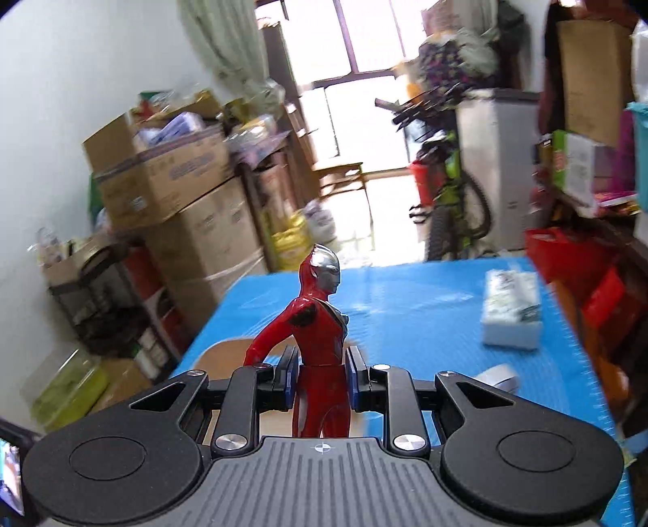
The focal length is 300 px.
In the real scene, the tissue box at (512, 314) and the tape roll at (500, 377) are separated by 14 centimeters, point to point.
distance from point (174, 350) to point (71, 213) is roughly 81 centimeters
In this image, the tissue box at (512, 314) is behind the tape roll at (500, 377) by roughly 10 centimeters.
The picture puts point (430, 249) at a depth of 67 centimeters.
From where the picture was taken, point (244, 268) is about 121 centimeters away.
